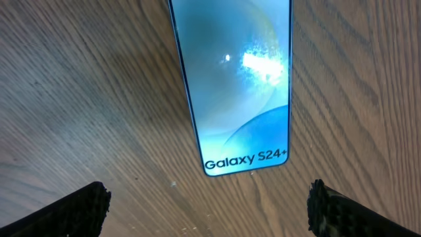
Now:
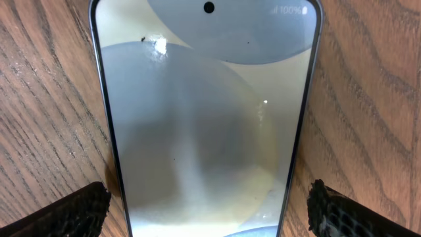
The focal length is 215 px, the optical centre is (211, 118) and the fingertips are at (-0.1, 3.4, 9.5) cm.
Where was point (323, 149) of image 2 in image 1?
[310, 47]
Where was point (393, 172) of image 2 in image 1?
[361, 58]
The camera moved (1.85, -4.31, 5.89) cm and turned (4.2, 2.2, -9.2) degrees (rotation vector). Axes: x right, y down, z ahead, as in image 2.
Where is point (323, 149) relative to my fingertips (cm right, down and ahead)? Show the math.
In image 1: (310, 47)
Lens distortion: small
Without the rotation = (310, 47) rotated by (-4.2, -2.2, 9.2) degrees = (307, 80)
Parallax in y = 80 - 149 = -69 px
Pixels from centre = 80 - 118 = -38 px
Depth = (focal length * move down - pixels from centre * move ahead) / parallax = (215 * (-4.31) - (-38) * 5.89) / (-69) = (-926.65 - (-223.82)) / (-69) = -702.83 / (-69) = 10.2 cm
Right of the camera = (x - centre x) * depth / focal length = (323 - 211) * 10.2 / 215 = 5.3 cm
Down from the camera = (y - centre y) * depth / focal length = (149 - 118) * 10.2 / 215 = 1.5 cm
From the fingertips = (right, down, depth) - fingertips = (5.3, 1.5, 10.2) - (-0.1, 3.4, 9.5) = (5.4, -1.9, 0.7) cm
Between the fingers? no
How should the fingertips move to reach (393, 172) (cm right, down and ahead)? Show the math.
In image 1: (361, 58)
Lens distortion: small
Without the rotation = (361, 58) rotated by (-4.2, -2.2, 9.2) degrees = (353, 99)
Parallax in y = 99 - 172 = -73 px
Pixels from centre = 99 - 118 = -19 px
Depth = (focal length * move down - pixels from centre * move ahead) / parallax = (215 * (-4.31) - (-19) * 5.89) / (-73) = (-926.65 - (-111.91)) / (-73) = -814.74 / (-73) = 11.2 cm
Right of the camera ~ 9.7 cm
Down from the camera ~ 2.8 cm
From the fingertips = (right, down, depth) - fingertips = (9.7, 2.8, 11.2) - (-0.1, 3.4, 9.5) = (9.8, -0.6, 1.7) cm
Between the fingers? no
